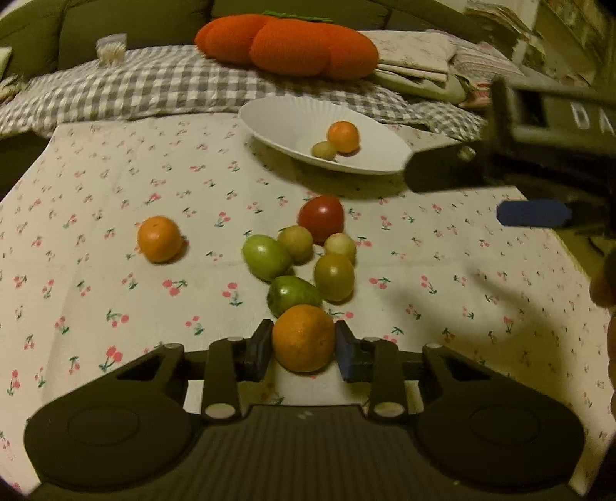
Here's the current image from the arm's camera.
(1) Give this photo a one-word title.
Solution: Harvest
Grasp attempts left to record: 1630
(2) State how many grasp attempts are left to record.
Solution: 1630 grasp attempts
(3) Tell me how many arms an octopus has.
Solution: An octopus has eight arms.
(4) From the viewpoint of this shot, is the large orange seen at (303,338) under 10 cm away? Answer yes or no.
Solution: No.
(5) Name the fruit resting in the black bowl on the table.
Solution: The bowl is white, not black
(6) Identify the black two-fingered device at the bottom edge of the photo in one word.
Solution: Gripper
